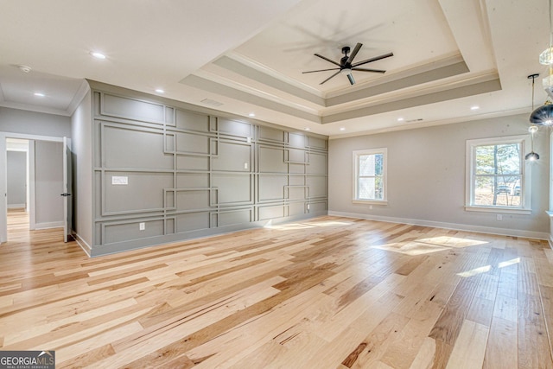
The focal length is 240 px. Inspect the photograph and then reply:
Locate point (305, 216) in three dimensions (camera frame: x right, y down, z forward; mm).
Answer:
(862, 952, 7254)

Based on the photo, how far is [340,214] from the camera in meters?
7.73

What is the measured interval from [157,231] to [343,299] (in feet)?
11.1

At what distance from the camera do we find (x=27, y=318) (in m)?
2.00

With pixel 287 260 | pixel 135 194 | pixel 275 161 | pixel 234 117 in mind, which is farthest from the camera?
pixel 275 161

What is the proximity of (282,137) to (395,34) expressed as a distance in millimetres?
3710

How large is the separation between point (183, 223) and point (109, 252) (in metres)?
1.23

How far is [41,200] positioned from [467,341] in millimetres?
8050

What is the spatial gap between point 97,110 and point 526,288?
5915 millimetres

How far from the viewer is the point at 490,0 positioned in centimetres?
198

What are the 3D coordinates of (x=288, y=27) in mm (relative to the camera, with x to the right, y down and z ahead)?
(147, -1975, 3061)

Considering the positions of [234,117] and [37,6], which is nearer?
[37,6]

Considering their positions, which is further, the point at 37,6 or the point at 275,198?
the point at 275,198

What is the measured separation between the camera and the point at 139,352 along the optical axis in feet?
5.27

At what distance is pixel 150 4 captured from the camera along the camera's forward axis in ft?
6.77

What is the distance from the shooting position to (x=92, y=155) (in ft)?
12.1

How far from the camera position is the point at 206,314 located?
2.06 m

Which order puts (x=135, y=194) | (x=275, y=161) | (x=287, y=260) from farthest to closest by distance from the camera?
(x=275, y=161) > (x=135, y=194) > (x=287, y=260)

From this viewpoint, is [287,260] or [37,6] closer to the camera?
[37,6]

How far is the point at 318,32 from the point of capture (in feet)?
10.4

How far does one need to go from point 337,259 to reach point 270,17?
304 centimetres

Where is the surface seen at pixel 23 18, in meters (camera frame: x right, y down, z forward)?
(-2.26, -1.49, 2.18)

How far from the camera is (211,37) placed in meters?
2.56
